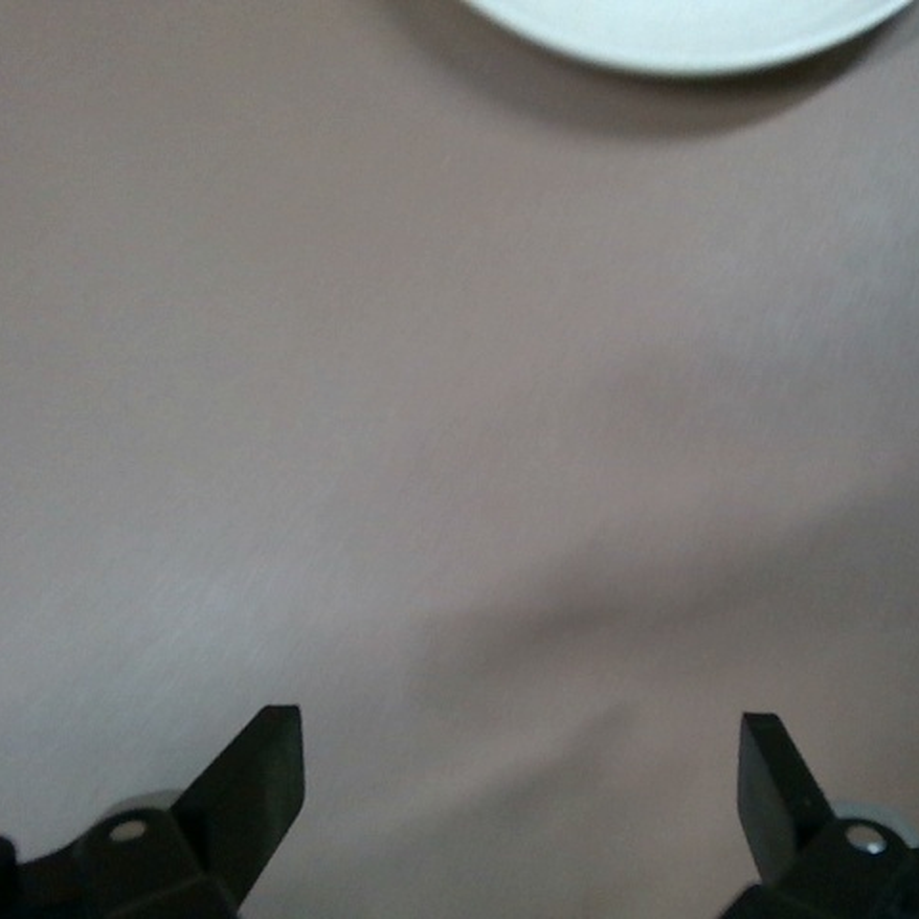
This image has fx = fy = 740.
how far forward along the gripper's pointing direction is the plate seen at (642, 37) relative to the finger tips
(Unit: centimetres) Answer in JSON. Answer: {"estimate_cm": 6.7}
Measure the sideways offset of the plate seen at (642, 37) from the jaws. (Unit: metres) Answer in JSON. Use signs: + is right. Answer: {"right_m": 0.032}
